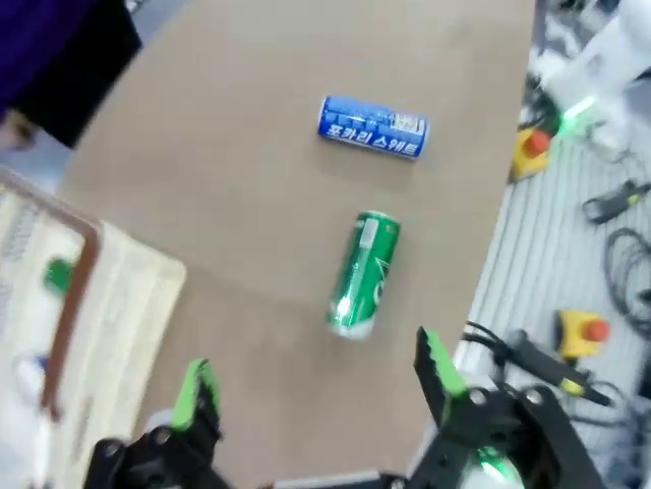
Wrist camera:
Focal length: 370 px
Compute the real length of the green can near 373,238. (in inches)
5.5 in.

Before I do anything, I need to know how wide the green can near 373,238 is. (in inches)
1.9 in.

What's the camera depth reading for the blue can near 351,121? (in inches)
16.3 in.

